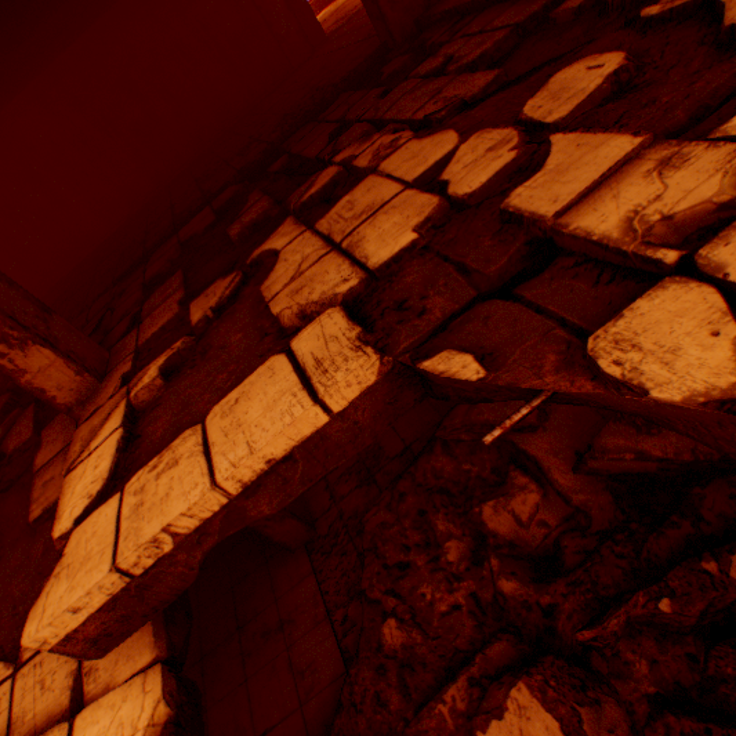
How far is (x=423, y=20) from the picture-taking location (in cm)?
540

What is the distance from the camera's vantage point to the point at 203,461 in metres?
1.93

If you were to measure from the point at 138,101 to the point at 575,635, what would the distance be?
10910 millimetres

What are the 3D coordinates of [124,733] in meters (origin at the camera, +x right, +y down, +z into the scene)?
(-1.18, 1.77, 2.01)

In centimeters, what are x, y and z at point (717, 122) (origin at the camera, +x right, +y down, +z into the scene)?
(130, -92, 177)

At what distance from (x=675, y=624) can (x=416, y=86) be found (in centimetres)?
435

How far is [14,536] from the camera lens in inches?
137

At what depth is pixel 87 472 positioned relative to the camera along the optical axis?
2.50 metres

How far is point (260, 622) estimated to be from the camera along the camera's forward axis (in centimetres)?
478

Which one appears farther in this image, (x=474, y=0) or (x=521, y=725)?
(x=474, y=0)

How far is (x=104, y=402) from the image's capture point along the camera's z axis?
122 inches

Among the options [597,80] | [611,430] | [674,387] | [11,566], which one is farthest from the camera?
[11,566]

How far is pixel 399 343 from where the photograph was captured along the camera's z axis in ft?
6.14

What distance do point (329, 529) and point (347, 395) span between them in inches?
149

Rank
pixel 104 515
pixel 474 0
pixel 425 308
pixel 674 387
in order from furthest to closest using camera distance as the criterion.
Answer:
pixel 474 0, pixel 104 515, pixel 425 308, pixel 674 387

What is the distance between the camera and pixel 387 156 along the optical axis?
3110 millimetres

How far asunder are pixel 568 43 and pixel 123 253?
21.5 ft

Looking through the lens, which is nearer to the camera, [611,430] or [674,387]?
[674,387]

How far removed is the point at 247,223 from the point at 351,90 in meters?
2.96

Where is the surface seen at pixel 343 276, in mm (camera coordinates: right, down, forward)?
(-138, -473, 2328)

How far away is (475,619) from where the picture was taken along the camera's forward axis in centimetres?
334

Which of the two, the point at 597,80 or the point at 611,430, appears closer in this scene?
the point at 597,80

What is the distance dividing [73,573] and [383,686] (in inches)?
102
